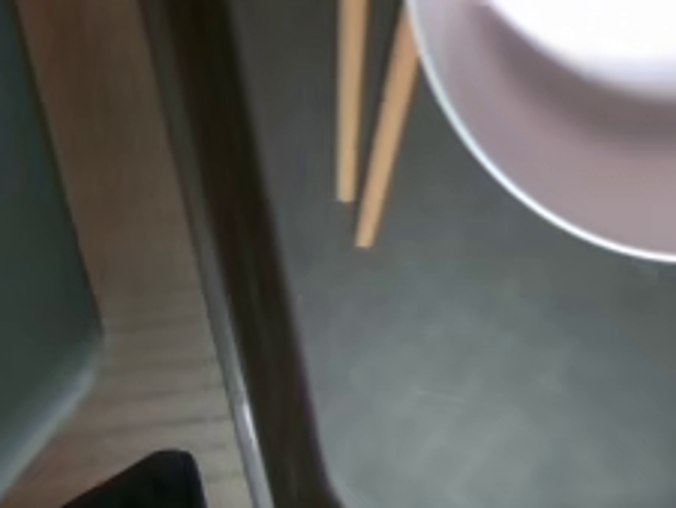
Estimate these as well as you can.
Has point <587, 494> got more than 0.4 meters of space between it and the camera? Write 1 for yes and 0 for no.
0
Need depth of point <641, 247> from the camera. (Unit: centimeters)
Close to 18.5 centimeters.
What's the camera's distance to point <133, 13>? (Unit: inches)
Roughly 8.7 inches.
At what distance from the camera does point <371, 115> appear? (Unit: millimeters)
It's about 227 millimeters away.
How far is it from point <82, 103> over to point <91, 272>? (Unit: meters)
Around 0.039 meters, point to point.
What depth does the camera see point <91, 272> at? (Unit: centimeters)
24.5 centimeters.
